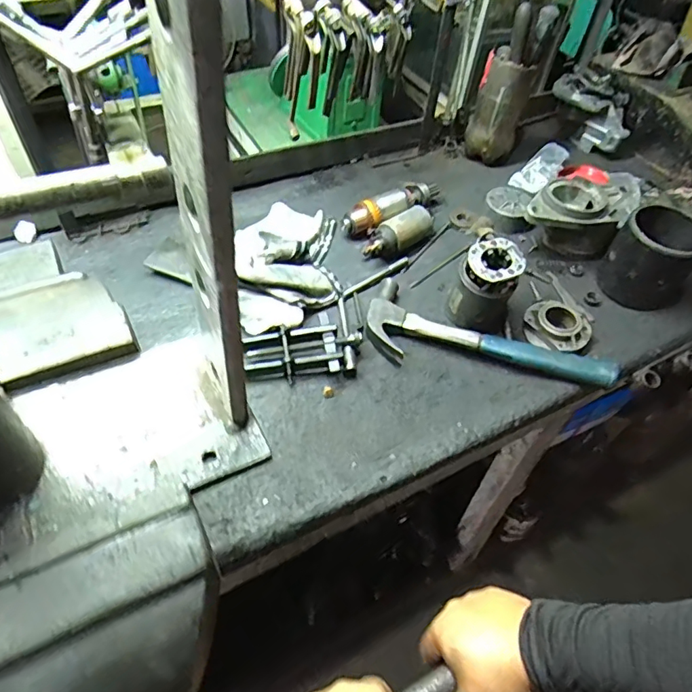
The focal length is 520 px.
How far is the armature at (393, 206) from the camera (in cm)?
85.0
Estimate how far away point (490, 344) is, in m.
0.68
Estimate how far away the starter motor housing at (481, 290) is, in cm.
70.7
